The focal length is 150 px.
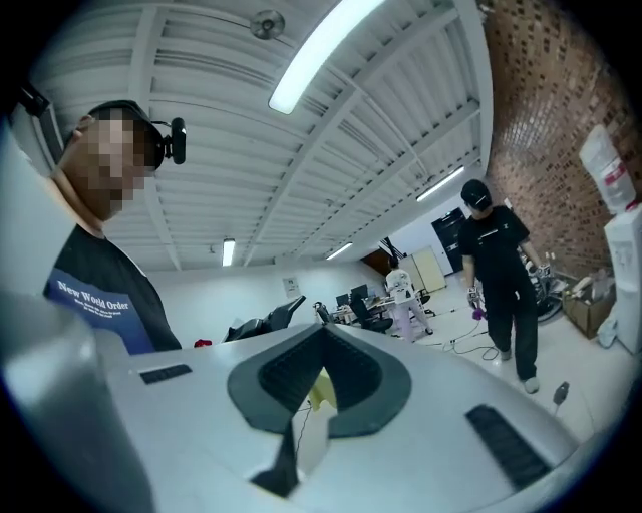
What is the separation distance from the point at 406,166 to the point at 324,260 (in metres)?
4.343

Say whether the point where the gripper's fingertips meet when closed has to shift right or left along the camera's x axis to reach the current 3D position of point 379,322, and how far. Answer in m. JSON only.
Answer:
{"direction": "right", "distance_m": 1.141}

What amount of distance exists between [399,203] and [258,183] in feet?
11.418

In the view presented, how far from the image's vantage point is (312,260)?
550.2 cm

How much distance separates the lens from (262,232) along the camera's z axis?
2.793 metres

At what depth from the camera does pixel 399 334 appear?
2.785m

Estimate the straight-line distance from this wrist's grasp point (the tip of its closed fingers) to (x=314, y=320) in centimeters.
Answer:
482.2

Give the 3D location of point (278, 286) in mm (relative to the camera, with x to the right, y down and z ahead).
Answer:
(-1311, 1103, 4345)

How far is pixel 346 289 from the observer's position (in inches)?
226.47

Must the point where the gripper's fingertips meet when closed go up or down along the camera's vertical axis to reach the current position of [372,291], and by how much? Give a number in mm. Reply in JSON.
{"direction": "down", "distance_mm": 1055}

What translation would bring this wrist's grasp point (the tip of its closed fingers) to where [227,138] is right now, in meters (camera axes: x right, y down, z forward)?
(-0.998, -1.230, 1.115)

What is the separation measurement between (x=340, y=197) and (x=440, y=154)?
7.352ft

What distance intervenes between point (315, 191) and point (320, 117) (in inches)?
49.54

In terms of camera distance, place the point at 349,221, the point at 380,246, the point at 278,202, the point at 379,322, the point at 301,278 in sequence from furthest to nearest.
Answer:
the point at 380,246 → the point at 301,278 → the point at 349,221 → the point at 379,322 → the point at 278,202

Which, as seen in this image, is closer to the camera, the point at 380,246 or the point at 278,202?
the point at 278,202

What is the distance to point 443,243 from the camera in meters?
5.857

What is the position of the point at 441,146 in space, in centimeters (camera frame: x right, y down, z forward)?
(221.3, -189.9, 200.4)

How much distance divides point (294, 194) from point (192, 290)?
11.259 feet

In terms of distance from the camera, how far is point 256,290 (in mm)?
3939

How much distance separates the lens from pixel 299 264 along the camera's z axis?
5.106 m

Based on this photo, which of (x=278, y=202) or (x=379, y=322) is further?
(x=379, y=322)

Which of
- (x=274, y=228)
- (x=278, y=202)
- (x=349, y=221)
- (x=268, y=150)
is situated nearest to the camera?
(x=268, y=150)

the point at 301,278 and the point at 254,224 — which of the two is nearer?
the point at 254,224

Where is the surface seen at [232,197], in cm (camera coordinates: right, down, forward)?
(-135.6, -78.0, 201.1)

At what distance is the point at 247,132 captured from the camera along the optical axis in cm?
125.2

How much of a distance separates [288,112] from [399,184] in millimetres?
2855

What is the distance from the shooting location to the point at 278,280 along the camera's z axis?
14.541ft
